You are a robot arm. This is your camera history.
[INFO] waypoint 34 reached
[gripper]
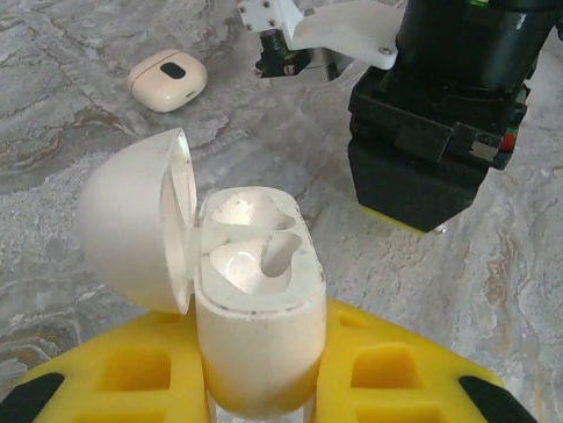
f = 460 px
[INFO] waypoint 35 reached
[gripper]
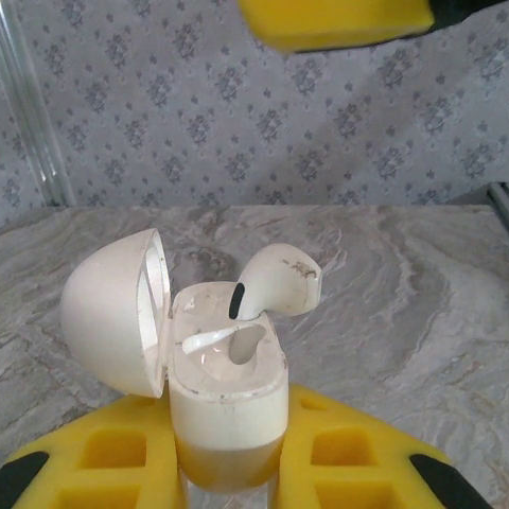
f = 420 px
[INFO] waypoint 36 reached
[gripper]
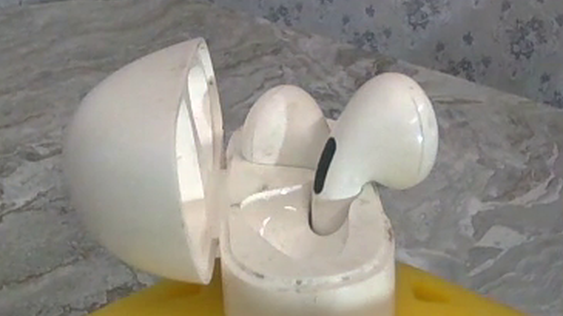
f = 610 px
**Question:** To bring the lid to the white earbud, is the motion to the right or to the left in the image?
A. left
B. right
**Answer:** B.

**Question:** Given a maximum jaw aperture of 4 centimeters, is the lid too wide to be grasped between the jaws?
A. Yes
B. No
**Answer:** B.

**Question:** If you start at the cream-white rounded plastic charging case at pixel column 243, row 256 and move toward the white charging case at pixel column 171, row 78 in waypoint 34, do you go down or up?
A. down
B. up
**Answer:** B.

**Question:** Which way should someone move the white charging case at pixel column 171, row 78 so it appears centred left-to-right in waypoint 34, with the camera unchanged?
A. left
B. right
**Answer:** B.

